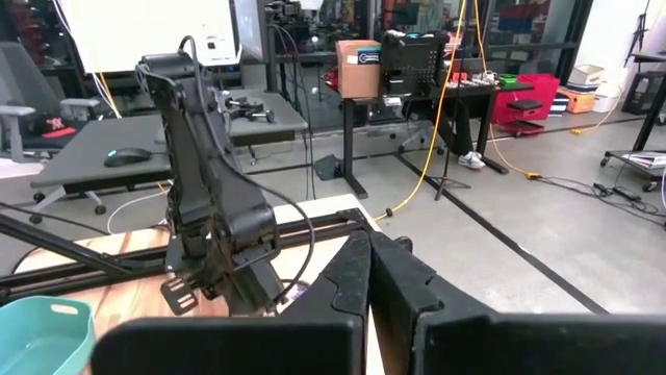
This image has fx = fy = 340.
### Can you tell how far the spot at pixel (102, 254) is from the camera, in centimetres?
63.4 cm

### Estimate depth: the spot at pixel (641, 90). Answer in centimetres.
440.2 cm

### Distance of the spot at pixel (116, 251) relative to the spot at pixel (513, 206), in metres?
2.578 m

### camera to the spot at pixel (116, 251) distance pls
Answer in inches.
28.8 in

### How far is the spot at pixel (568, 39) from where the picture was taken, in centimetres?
467.5 cm

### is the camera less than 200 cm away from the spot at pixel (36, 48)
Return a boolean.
False

